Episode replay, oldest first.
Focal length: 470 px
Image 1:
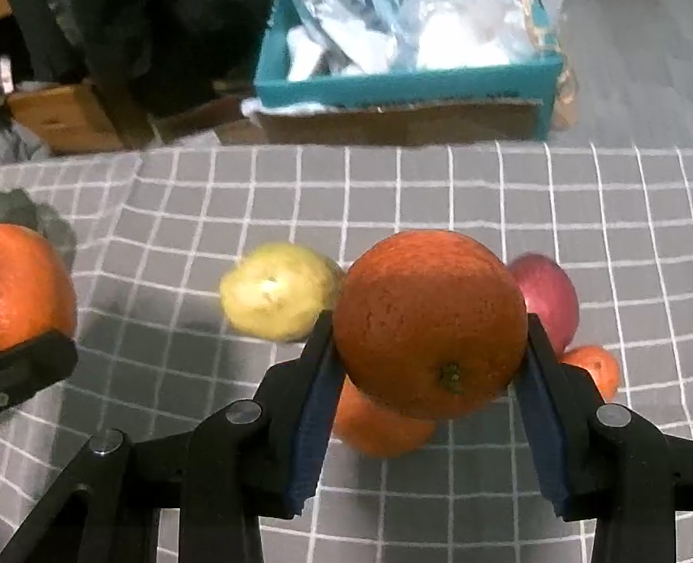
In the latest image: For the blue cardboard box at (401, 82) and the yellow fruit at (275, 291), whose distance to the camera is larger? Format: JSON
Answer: {"result": "blue cardboard box"}
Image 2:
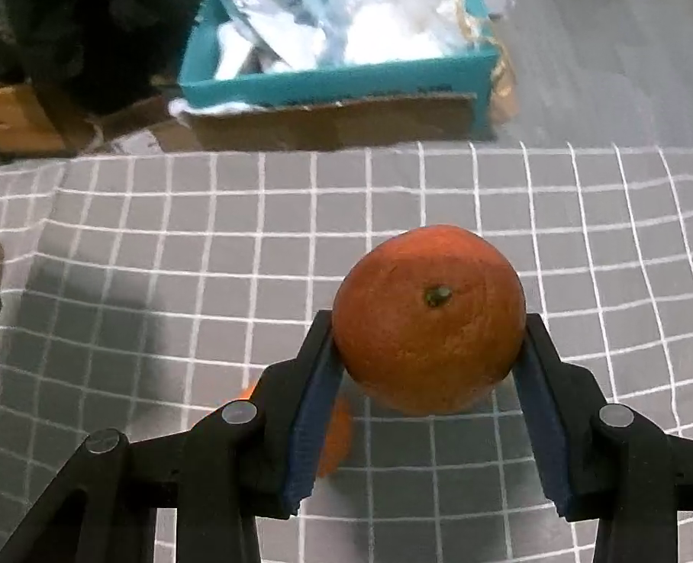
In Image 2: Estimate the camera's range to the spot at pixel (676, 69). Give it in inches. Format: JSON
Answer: {"result_in": 35.0}
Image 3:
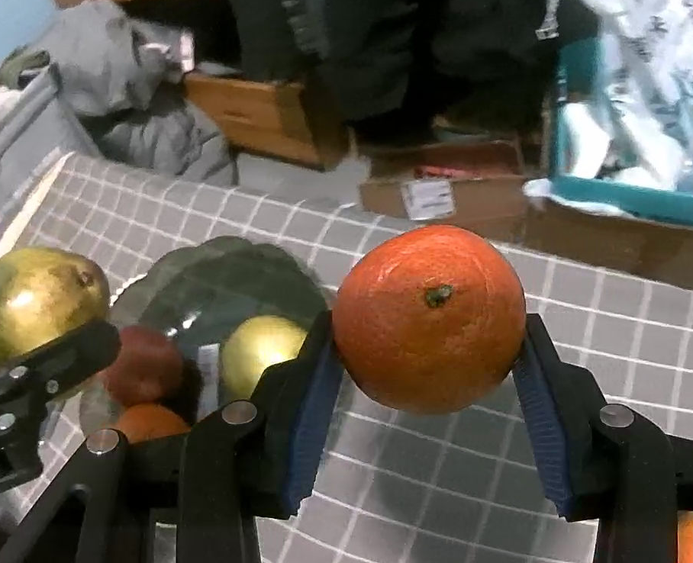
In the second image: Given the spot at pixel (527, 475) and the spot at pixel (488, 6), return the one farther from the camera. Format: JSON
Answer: {"result": "spot at pixel (488, 6)"}
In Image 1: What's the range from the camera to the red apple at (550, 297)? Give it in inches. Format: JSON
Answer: {"result_in": 9.7}
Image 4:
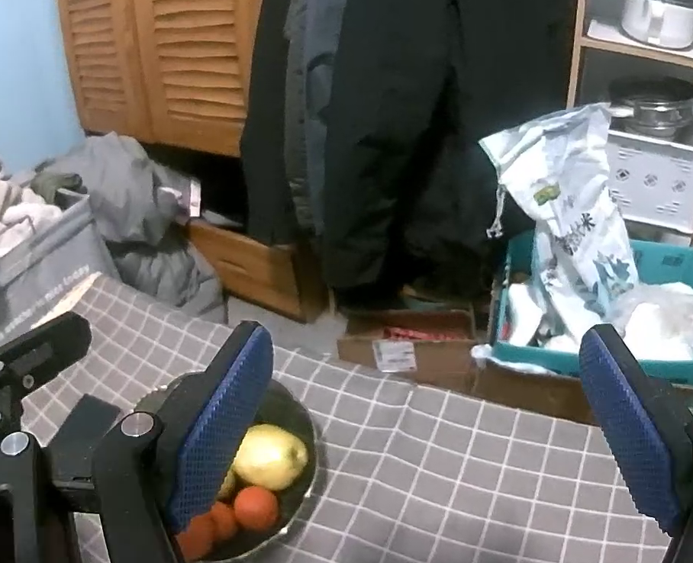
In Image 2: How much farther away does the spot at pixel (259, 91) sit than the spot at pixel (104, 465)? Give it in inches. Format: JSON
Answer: {"result_in": 15.4}
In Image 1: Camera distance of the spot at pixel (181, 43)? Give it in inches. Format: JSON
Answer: {"result_in": 25.7}
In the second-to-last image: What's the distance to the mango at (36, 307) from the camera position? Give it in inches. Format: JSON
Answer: {"result_in": 5.7}
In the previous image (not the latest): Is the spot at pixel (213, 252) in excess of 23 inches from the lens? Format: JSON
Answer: {"result": false}
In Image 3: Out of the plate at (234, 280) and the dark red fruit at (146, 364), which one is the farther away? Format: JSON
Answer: {"result": "plate"}
